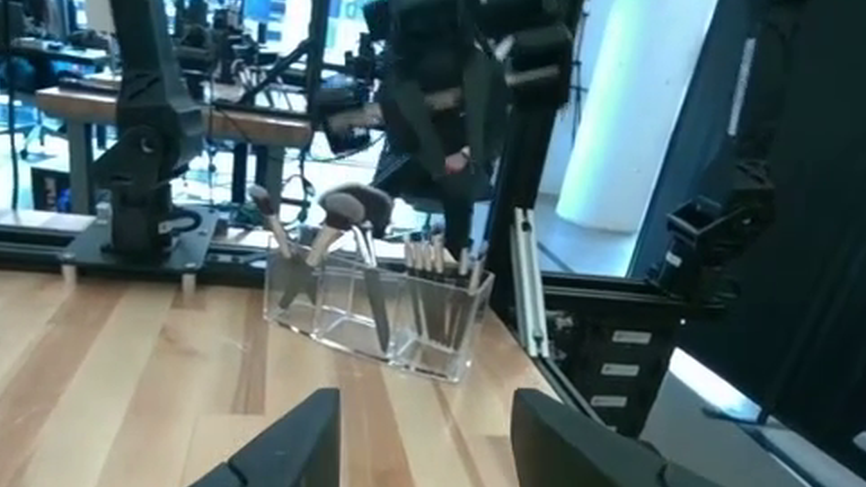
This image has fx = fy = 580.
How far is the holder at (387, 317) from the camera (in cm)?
50.4
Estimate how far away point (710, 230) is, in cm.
62.5
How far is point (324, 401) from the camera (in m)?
0.099
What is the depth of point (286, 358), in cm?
46.9
